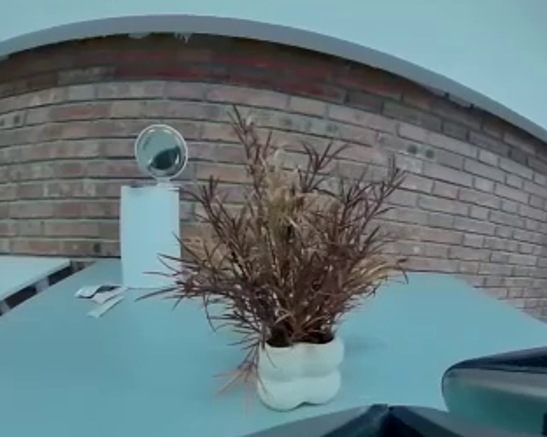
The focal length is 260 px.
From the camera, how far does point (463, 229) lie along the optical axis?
840 millimetres

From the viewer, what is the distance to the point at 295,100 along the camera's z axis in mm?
823

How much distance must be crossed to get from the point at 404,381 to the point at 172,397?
0.927 ft

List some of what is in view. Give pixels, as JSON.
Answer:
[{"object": "plant", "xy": [283, 248]}]

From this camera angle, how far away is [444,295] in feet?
1.918

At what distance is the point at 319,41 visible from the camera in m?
0.720

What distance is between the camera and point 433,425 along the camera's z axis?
5.7 centimetres

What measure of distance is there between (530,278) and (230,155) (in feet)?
4.614

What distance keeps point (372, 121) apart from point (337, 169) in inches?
7.78

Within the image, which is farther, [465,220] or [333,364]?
[465,220]

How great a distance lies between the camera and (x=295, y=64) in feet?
2.669

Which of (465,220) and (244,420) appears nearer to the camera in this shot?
(244,420)

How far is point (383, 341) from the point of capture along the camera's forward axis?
0.372m

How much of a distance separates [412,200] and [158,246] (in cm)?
76.7

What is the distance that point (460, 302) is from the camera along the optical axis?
0.535 m

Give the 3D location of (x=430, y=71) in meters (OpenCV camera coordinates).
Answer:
(0.424, -0.476, 0.685)

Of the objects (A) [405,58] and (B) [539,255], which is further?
(B) [539,255]

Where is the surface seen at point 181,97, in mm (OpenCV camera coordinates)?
(-283, -355, 825)
